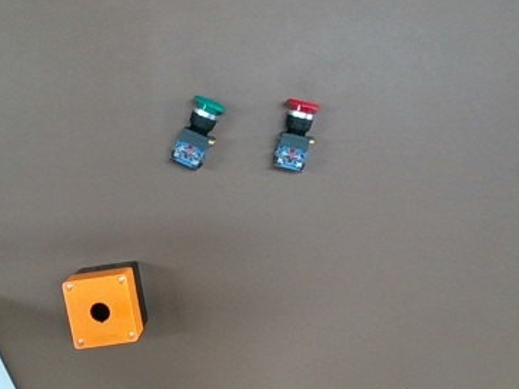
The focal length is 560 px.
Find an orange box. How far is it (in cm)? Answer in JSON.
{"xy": [105, 305], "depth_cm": 61.5}
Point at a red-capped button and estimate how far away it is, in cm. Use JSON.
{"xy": [296, 105], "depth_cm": 61.8}
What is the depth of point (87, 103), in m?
0.641
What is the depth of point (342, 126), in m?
0.643
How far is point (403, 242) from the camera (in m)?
0.661
